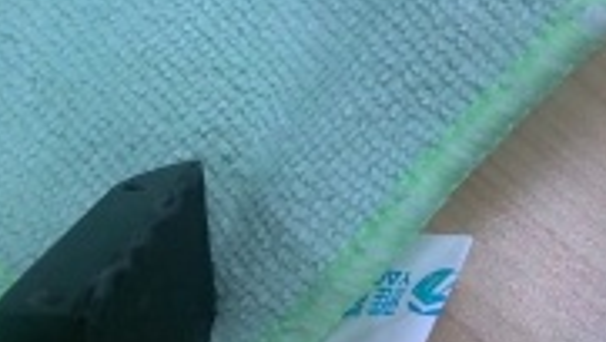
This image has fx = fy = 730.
Estimate the distance between the camera and pixel 600,182. In centimeters, please.
10.8 centimetres
How far is pixel 128,15 from where the picture was taken? In centimeters, please.
10.6 centimetres
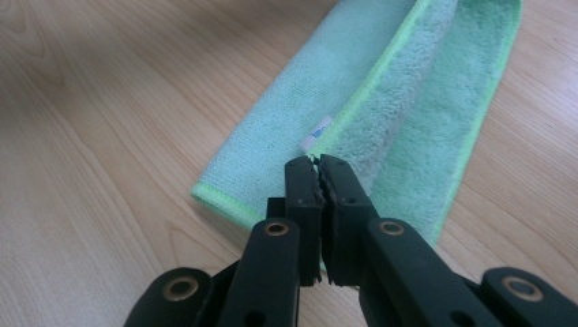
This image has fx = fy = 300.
Estimate the distance between the camera and pixel 485,75. In centimeters, please.
19.8 centimetres
How far is pixel 139,117 from where the picture was taken? In centimeters, please.
19.3 centimetres
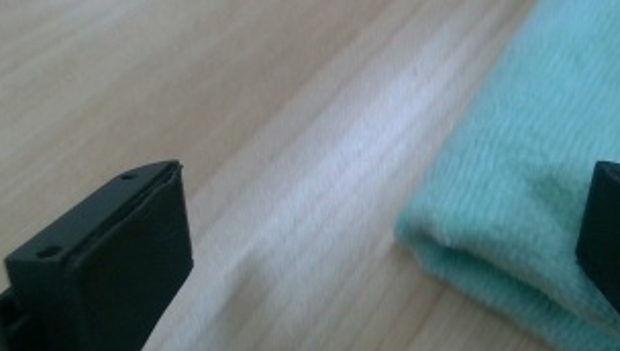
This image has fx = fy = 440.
Estimate the distance between the camera and pixel 308,223. In centimeters, please.
13.3 centimetres
How far is pixel 219,209 from where the picture was taken? In centimeters, please.
13.6 centimetres
